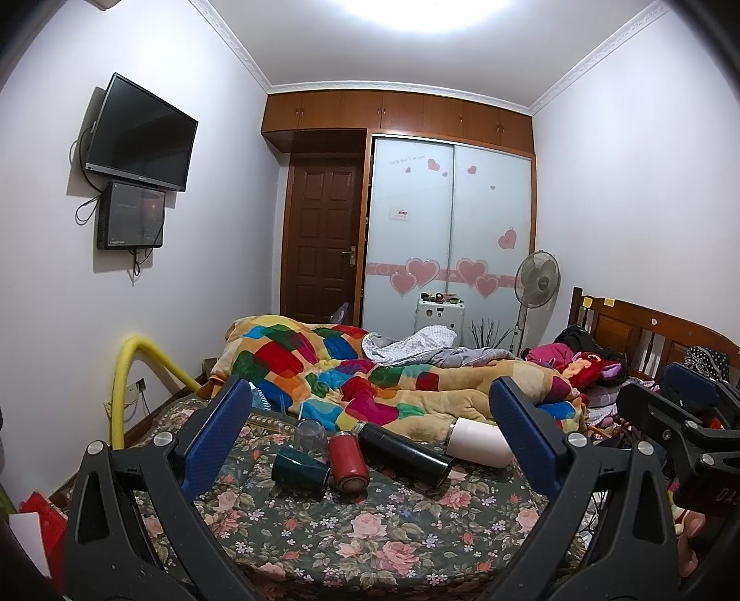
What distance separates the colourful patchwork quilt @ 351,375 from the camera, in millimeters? About 1032 millimeters.
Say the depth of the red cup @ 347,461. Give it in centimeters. Somewhere near 42.6 centimeters.
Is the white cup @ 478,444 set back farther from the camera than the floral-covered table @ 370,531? yes
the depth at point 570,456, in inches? Point 570,456 sits about 2.3 inches away.
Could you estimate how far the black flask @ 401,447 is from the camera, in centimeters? Looks like 46.4 centimeters.
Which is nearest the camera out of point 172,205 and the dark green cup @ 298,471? The dark green cup @ 298,471 is in front.
